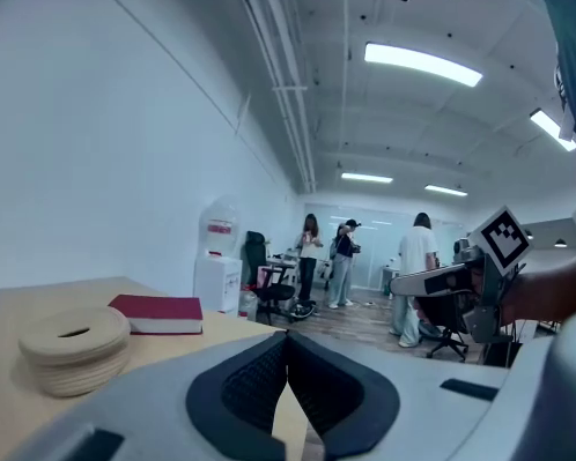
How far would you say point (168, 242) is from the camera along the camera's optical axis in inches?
41.14

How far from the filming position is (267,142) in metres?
2.710

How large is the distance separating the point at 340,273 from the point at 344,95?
2725mm

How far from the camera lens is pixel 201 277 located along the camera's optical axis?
4.271 feet

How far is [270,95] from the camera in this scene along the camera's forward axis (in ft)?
8.272

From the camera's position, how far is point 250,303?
1.819 metres

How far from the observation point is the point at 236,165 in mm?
1857

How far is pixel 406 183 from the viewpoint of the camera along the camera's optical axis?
15.274ft

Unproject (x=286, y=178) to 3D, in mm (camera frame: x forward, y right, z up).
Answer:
(4109, -36, 1243)

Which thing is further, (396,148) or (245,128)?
(396,148)

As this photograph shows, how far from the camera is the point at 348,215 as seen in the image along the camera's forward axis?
499.6cm

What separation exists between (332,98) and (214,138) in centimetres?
282.0

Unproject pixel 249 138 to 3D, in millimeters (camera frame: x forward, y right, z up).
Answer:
(2069, -478, 1178)

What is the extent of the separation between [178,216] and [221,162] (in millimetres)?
727

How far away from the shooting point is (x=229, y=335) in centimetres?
43.3

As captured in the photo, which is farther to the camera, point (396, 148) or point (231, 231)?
point (396, 148)

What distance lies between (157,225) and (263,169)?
1.968 meters

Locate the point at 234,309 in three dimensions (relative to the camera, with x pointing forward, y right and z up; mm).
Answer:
(1453, -490, -716)

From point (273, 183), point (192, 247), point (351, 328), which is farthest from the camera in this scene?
point (273, 183)

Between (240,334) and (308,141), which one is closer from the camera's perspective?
(240,334)

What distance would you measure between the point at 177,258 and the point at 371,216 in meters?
4.957

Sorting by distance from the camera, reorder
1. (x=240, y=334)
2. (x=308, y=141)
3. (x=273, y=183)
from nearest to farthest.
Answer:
(x=240, y=334)
(x=308, y=141)
(x=273, y=183)

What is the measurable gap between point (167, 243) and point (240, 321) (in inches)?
33.69
